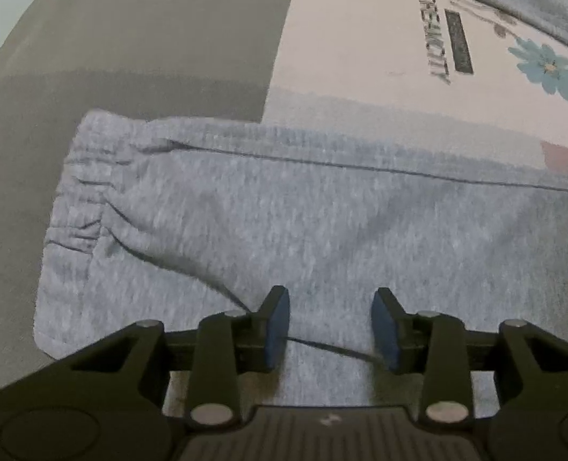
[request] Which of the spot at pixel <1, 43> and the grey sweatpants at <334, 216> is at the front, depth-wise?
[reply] grey sweatpants at <334, 216>
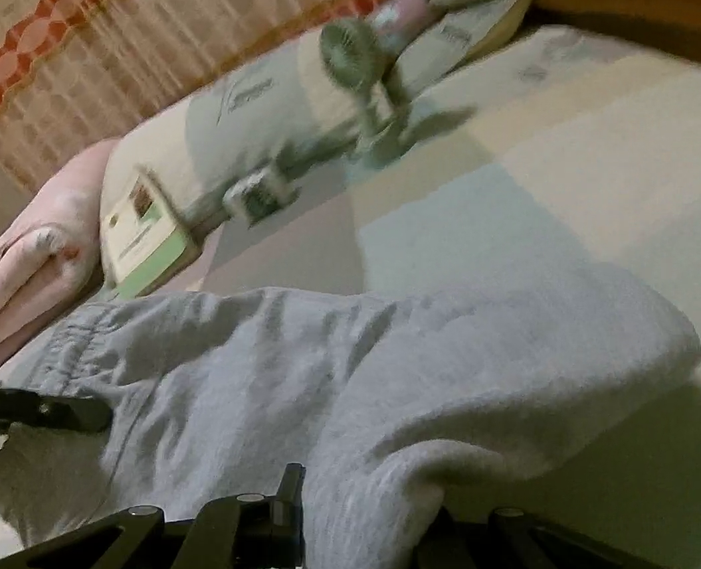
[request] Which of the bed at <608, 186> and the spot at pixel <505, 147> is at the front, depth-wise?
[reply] bed at <608, 186>
